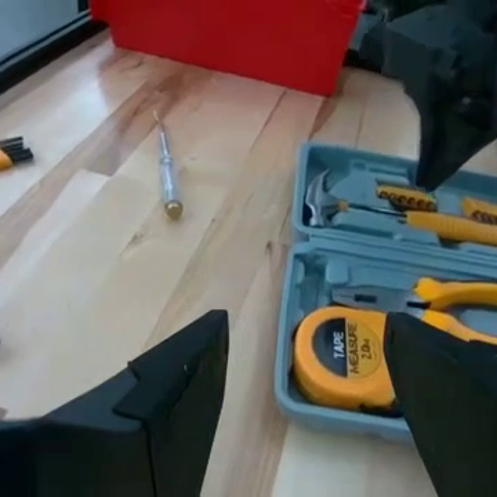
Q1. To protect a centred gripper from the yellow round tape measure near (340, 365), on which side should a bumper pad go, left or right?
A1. right

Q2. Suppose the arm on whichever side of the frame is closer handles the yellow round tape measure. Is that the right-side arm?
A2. yes

